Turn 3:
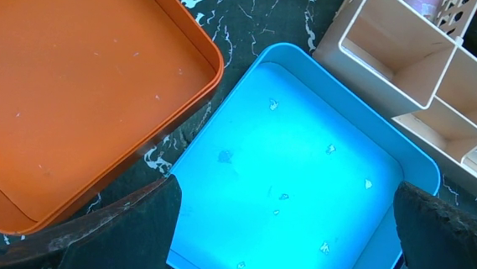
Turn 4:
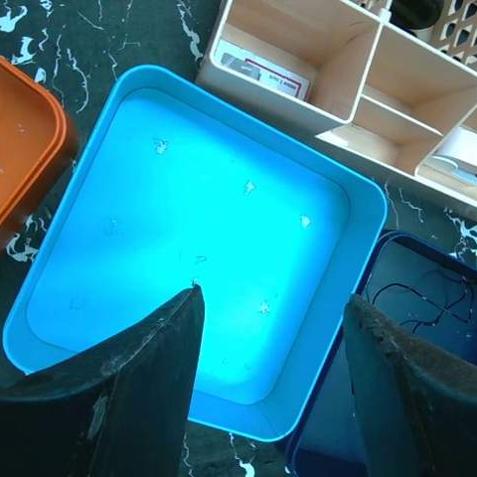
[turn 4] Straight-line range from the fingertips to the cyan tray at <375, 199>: sixteen centimetres.
